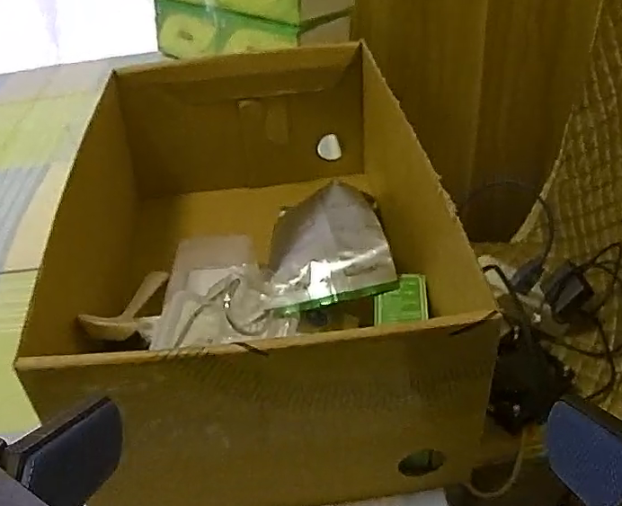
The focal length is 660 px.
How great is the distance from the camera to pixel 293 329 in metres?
0.39

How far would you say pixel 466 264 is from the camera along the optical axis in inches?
12.57

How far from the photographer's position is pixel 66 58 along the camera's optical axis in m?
1.76

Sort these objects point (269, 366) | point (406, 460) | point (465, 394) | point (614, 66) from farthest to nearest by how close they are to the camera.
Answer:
1. point (614, 66)
2. point (406, 460)
3. point (465, 394)
4. point (269, 366)

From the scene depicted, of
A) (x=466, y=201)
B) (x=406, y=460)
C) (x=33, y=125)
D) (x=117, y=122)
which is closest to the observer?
(x=406, y=460)

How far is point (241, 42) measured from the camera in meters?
0.77

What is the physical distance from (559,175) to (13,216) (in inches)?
30.91

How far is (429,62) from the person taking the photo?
3.177 ft

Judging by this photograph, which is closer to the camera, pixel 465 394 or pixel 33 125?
pixel 465 394

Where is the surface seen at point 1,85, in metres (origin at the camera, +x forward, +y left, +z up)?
(0.853, 0.435, 0.232)

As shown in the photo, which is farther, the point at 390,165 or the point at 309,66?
the point at 309,66

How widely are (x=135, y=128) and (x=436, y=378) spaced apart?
0.37 meters

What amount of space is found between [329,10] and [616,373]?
583mm

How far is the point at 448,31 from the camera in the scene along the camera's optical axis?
3.082 feet

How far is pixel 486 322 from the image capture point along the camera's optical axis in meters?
0.28

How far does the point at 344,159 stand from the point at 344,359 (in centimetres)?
34.9

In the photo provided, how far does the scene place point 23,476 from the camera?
0.09 metres

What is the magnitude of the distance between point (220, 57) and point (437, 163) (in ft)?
2.01

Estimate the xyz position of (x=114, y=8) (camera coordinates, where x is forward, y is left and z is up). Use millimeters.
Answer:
(1680, 532, 655)

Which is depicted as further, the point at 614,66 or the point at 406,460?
the point at 614,66

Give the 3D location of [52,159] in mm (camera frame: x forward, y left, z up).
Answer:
(680, 277, 99)

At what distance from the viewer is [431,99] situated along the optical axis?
1.01 m

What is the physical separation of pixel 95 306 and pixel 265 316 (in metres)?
0.11
